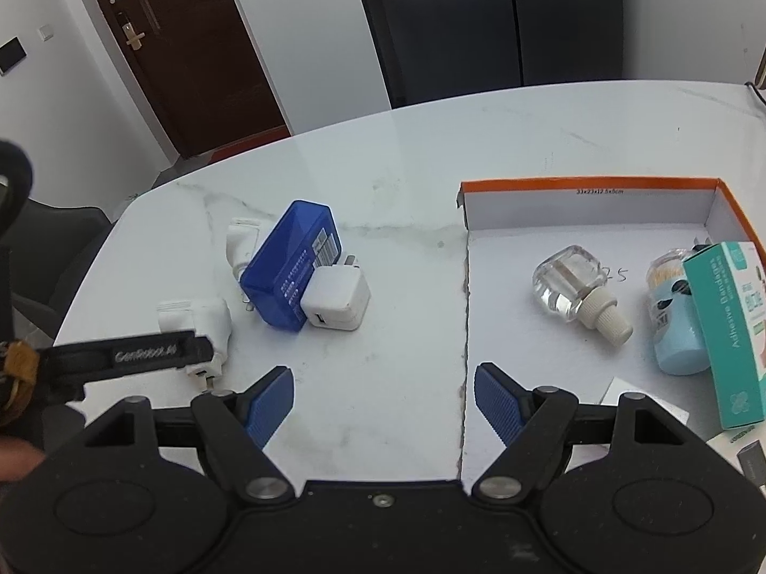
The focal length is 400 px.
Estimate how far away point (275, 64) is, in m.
1.077
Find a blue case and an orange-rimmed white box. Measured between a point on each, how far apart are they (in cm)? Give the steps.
Blue case: pixel (301, 242), depth ≈ 28.3 cm
Orange-rimmed white box: pixel (629, 221), depth ≈ 28.3 cm
Gap across the image ≈ 26.1 cm
Depth gap = 28.3 - 28.3 = 0.0 cm
Straight-line distance = √(gap across the image² + depth gap²) = √(26.1² + 0.0²) = 26.1 cm
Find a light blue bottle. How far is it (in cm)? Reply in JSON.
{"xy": [680, 346], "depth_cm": 17.9}
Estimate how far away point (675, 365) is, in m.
0.187
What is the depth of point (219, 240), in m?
0.404
